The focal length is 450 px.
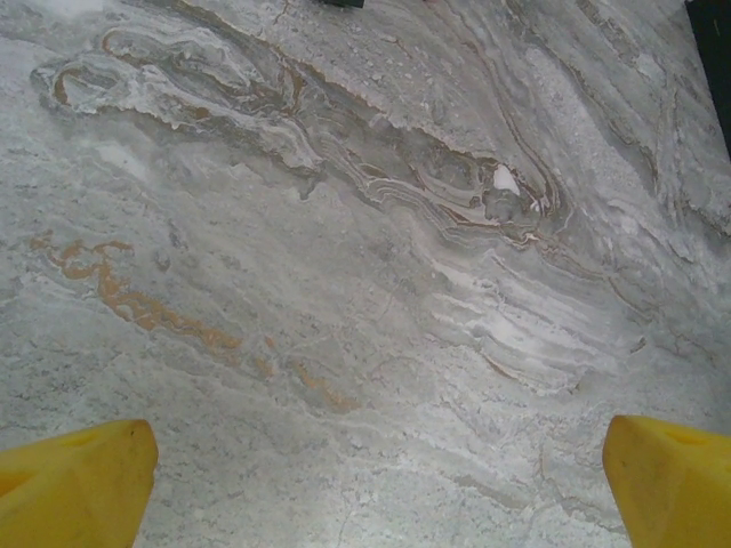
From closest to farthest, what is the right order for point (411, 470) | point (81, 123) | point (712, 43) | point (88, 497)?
point (88, 497) < point (81, 123) < point (411, 470) < point (712, 43)

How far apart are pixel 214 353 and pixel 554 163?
0.251m

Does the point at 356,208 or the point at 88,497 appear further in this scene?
the point at 356,208

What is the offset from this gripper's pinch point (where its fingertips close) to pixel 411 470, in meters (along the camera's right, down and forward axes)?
(0.016, 0.047, 0.094)

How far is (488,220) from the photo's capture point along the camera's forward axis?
25.0 centimetres

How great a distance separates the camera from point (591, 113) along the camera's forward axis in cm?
34.5

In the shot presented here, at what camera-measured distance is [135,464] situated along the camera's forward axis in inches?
3.44

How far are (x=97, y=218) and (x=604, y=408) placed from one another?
0.905 feet

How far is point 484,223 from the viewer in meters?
0.248

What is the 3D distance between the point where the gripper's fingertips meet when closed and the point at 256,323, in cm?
8.8

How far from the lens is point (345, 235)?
197mm

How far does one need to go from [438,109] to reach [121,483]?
0.230 metres

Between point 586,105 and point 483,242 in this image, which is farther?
point 586,105

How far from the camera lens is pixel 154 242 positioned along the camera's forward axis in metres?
0.155

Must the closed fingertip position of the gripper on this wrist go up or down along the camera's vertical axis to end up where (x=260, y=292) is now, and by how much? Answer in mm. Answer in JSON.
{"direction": "up", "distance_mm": 28}

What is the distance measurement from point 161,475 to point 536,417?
17.8 cm

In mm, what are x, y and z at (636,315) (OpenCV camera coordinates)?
(185, 29, 309)

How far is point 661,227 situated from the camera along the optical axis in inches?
14.25

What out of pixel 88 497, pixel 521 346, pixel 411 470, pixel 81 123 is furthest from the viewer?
pixel 521 346

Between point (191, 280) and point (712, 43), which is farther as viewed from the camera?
point (712, 43)

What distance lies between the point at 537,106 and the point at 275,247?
0.737 ft

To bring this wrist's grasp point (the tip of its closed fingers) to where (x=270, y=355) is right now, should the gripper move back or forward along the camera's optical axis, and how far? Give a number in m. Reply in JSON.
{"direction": "forward", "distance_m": 0.074}

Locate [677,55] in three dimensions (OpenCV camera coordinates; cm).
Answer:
(33.3, -23.8, 48.1)

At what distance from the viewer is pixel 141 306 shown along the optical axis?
0.148 m

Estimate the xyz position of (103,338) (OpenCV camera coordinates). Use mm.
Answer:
(-84, 20, 140)

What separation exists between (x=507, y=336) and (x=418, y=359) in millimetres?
61

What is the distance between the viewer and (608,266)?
12.01 inches
